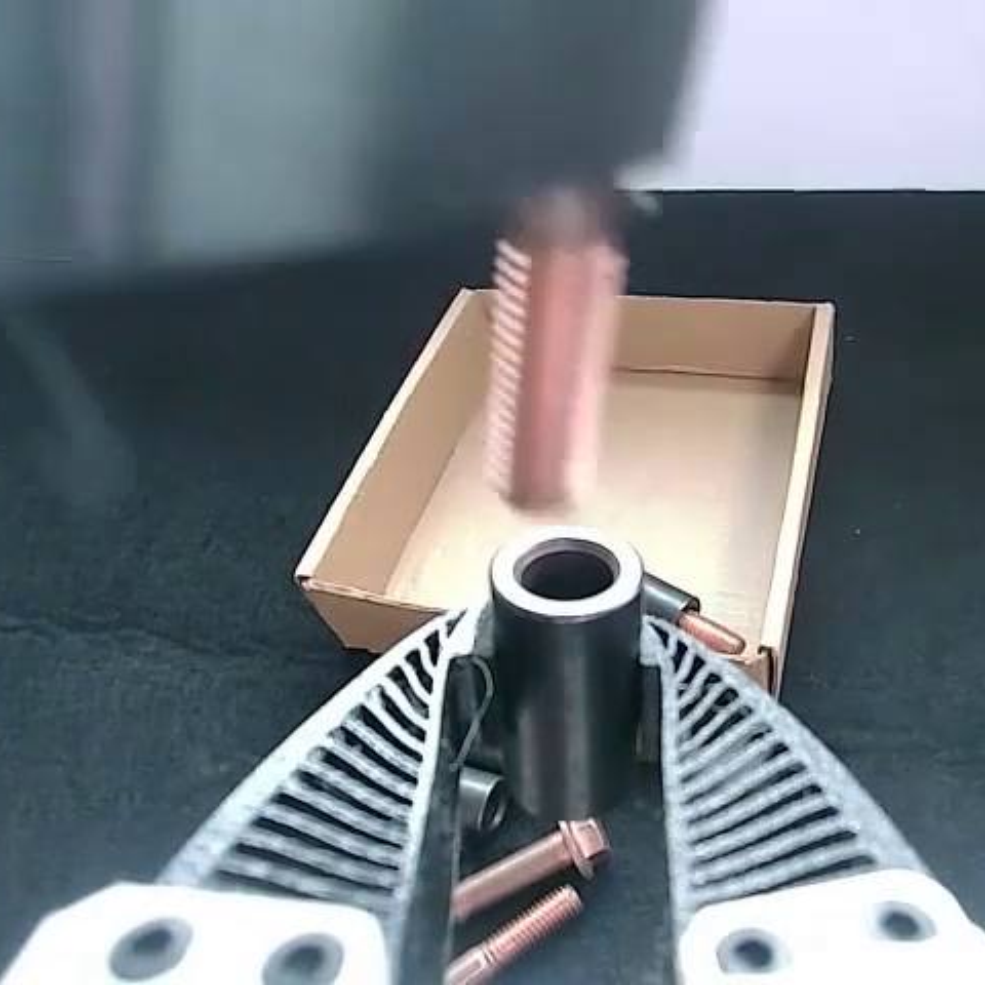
Width of the sleeve please. I need it in centimeters.

About 1.9 cm.

Estimate depth: the cardboard box. I need it in centimeters.

About 30.3 cm.

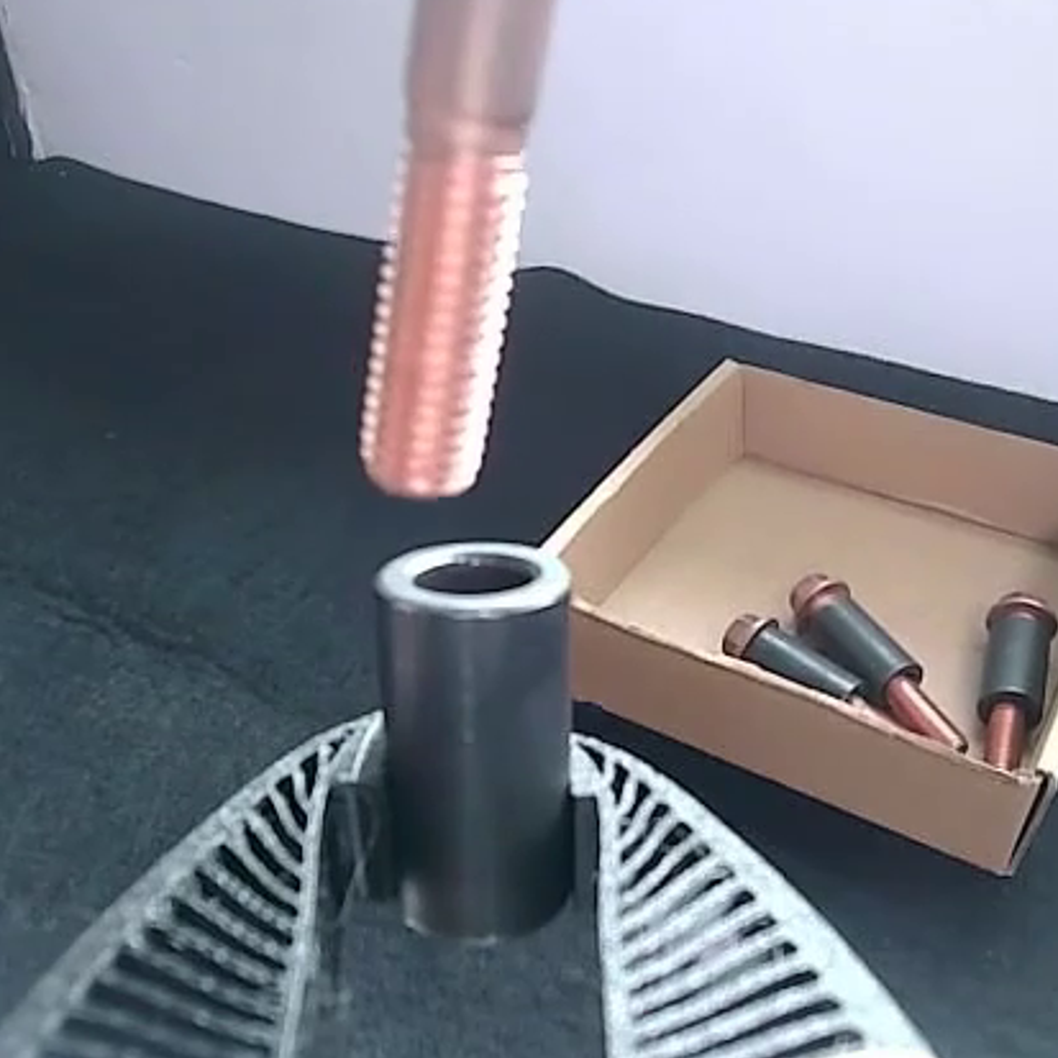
Estimate depth: the sleeve. I need it in centimeters.

About 11.2 cm.

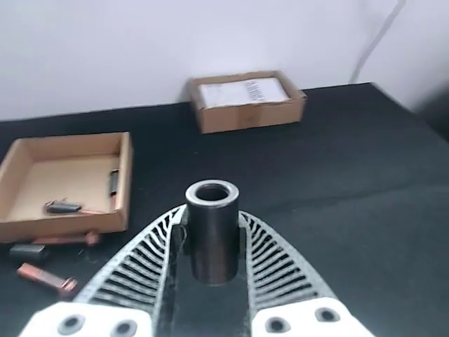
Estimate depth: the dark sleeve. I need it in centimeters.

About 11.9 cm.

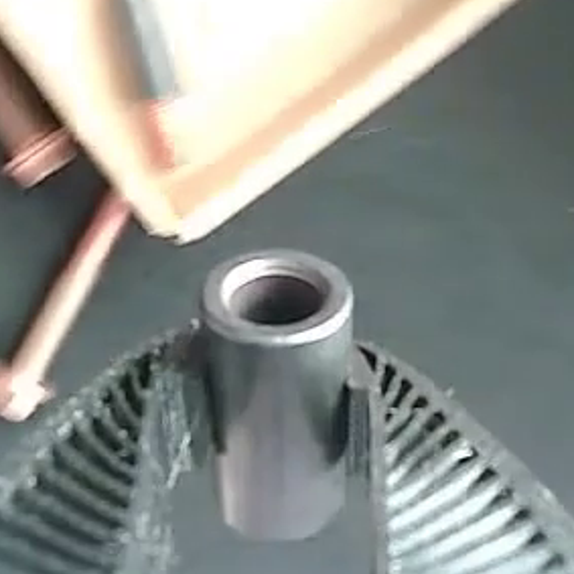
Estimate depth: the dark sleeve. I need it in centimeters.

About 11.4 cm.

